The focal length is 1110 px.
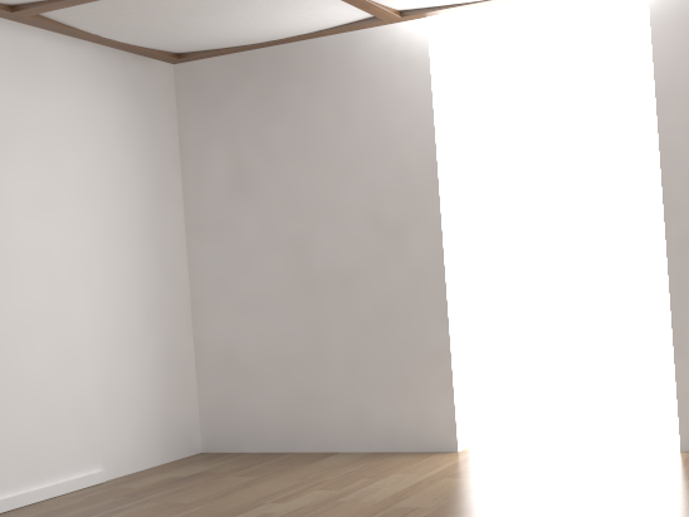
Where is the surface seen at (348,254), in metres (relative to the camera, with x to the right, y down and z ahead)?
(0.02, -0.02, 6.50)

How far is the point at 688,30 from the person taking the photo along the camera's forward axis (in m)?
5.70

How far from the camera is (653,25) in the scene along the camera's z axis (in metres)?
5.77

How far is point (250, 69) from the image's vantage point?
6777 millimetres

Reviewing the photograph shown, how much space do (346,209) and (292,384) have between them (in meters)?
1.10

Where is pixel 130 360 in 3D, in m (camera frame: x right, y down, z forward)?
(-1.23, 0.58, 6.35)

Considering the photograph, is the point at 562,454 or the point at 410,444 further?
the point at 410,444

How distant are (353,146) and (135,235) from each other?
1.38 metres

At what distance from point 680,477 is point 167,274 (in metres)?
3.25

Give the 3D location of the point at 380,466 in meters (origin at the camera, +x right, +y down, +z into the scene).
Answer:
(0.19, 1.11, 5.92)

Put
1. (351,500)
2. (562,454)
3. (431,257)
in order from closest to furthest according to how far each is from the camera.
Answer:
(351,500) < (562,454) < (431,257)

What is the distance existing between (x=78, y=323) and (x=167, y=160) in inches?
53.6

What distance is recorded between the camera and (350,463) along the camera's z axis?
20.0 feet

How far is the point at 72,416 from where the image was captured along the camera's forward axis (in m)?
5.85

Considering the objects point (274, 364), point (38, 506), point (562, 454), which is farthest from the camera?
point (274, 364)

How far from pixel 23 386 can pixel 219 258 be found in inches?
67.3

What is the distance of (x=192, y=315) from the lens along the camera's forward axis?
697 cm

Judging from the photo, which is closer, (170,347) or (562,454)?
(562,454)

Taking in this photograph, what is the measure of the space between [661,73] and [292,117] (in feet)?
7.00

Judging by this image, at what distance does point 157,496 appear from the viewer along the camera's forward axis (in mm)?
5463

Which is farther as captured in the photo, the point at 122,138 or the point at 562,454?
the point at 122,138

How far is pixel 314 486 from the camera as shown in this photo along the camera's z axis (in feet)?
17.8

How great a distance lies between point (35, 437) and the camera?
5583mm
